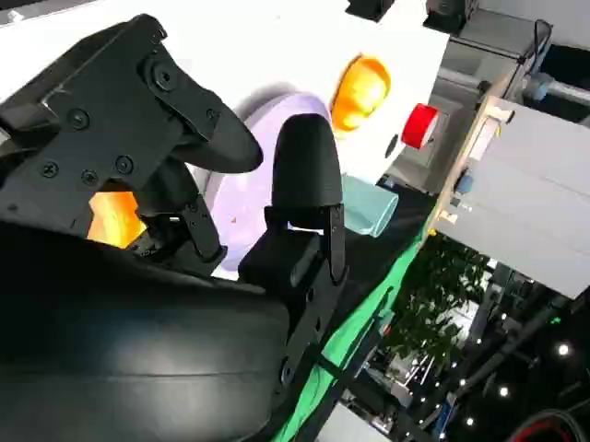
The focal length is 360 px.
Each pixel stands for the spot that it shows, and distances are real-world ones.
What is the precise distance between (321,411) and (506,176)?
1.834m

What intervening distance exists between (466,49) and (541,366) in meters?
4.110

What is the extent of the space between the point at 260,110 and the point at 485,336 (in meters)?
5.271

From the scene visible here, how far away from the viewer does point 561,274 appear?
2.374 metres

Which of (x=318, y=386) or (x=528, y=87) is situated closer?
(x=318, y=386)

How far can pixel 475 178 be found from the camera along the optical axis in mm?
2303

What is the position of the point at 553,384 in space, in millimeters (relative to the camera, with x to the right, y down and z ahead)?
(3119, 1939, 4318)

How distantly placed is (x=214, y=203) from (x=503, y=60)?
7.780 feet

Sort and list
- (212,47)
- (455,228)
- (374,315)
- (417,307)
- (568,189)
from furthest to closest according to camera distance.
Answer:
(417,307)
(455,228)
(568,189)
(374,315)
(212,47)

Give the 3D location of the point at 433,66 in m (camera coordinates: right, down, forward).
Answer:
(0.299, -0.342, 0.774)

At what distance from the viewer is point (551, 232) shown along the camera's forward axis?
2.250 meters

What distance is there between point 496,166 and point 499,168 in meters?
0.021

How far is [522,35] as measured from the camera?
7.208 ft

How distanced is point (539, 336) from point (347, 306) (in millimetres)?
4679

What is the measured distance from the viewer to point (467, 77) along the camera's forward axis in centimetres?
203.0

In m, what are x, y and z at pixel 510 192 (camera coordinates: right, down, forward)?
(1.344, -0.198, 2.243)

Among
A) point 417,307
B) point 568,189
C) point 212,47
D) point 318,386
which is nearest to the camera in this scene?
point 212,47

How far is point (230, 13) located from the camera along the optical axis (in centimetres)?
24.4

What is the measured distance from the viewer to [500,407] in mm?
4472

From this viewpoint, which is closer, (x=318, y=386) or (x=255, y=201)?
(x=255, y=201)

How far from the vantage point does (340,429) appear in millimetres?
1926

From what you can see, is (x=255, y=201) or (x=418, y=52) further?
(x=418, y=52)

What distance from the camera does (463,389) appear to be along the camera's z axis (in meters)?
4.717
